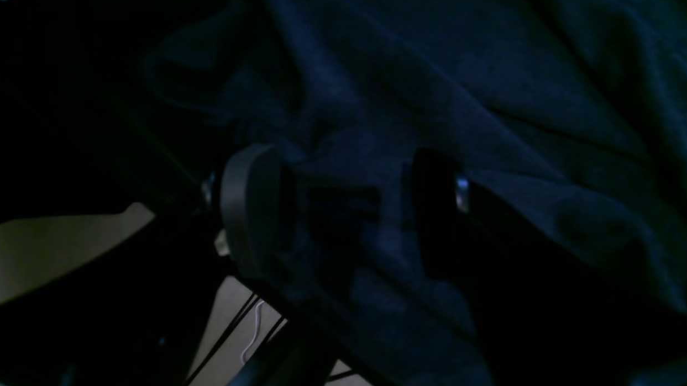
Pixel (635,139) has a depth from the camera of 12 centimeters.
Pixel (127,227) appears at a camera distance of 123 centimeters.
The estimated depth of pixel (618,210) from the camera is 12 centimeters.
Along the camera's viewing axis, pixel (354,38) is 14 centimeters out.
